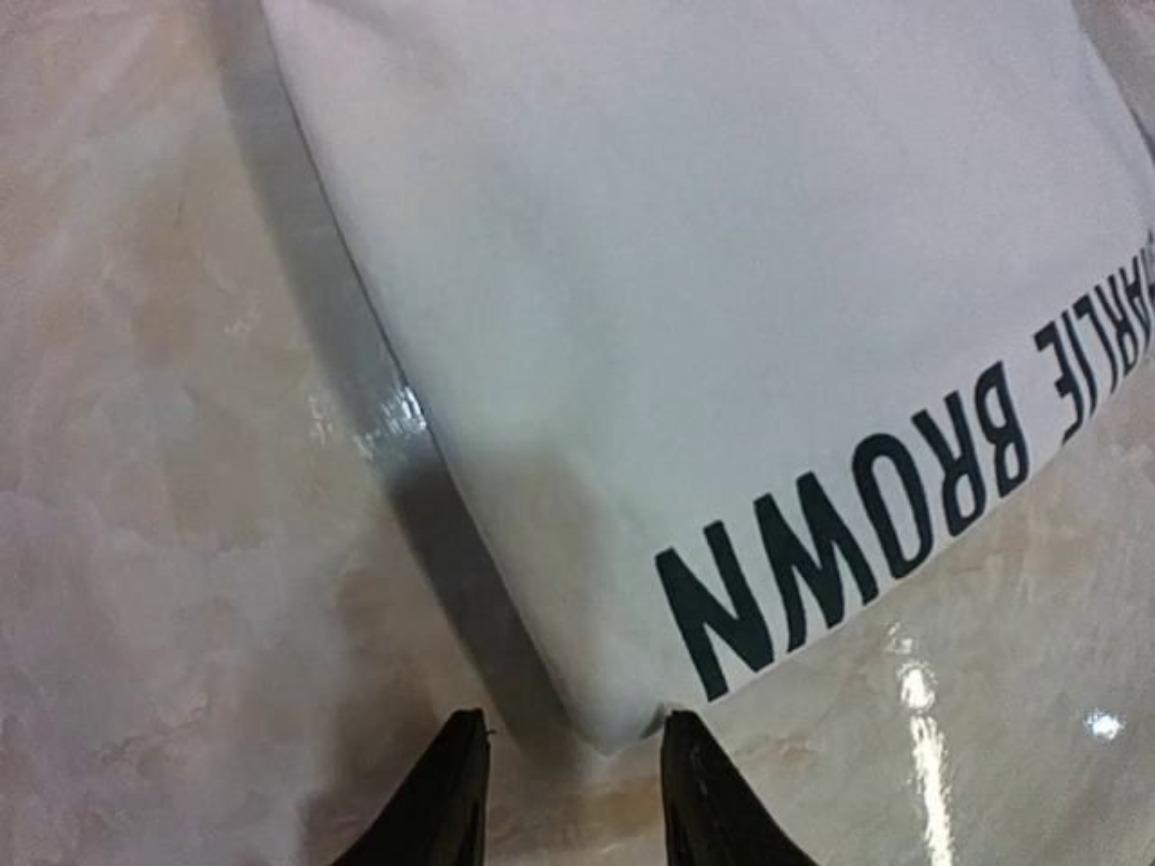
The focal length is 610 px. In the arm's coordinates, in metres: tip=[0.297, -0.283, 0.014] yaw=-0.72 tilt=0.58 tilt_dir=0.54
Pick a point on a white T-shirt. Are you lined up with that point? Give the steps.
White T-shirt: pixel (751, 289)
Where the gripper would land: (574, 740)
Error right in the image ~ 0.032 m
Error up in the image ~ 0.077 m
Image right, in the arm's axes = (cos(yaw), sin(yaw)) = (cos(-0.72), sin(-0.72)) = (0.752, -0.659)
Image up, in the arm's axes = (-sin(yaw), cos(yaw)) = (0.659, 0.752)
Move = error right * image right + error up * image up = 0.032 * (0.752, -0.659) + 0.077 * (0.659, 0.752) = (0.075, 0.037) m
Goal = tip + move = (0.297, -0.283) + (0.075, 0.037) = (0.372, -0.246) m
Length of the move = sqrt(0.075**2 + 0.037**2) = 0.084 m
Lined up (within 0.02 m)? 0.084 >= 0.02, so no
